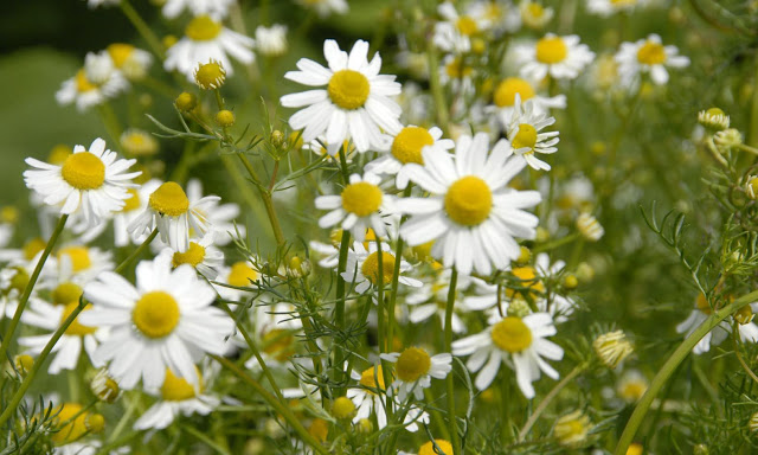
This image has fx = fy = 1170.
Tell me the distance between the daisy-like bloom near [155, 322] and the yellow disc floret near [469, 200]. Give it in centimetres. 5.2 cm
How far away from the viewer does the yellow disc floret near [469, 200] sit (centimetres)? 18.5 cm
Give me the range from the camera to the point at [496, 200]. Give it in centimetres. 18.9 cm
is the camera less than 9 cm away from the daisy-like bloom near [155, 322]
Return a boolean. False
How far from the point at [107, 293] is the point at [525, 350] (centimetres)? 7.4 cm
How far does the camera sit from the point at [107, 293] (centimetres)? 18.0 cm
From where this photo was taken, how far away is the point at [525, 350] (centimetres)? 20.8 cm
If I'm looking through this camera, how far away is the point at [469, 155] (centimetres)? 19.0 cm
